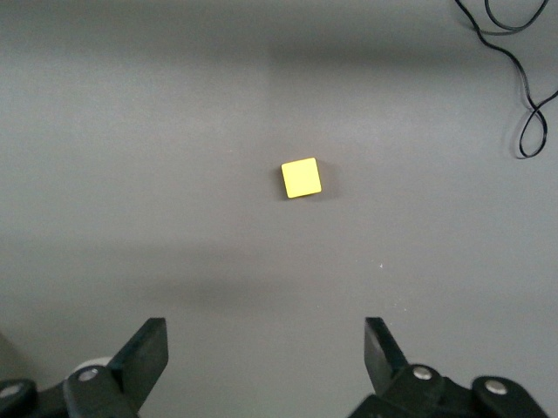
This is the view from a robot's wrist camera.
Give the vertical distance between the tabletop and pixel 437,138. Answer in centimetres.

approximately 0.0 centimeters

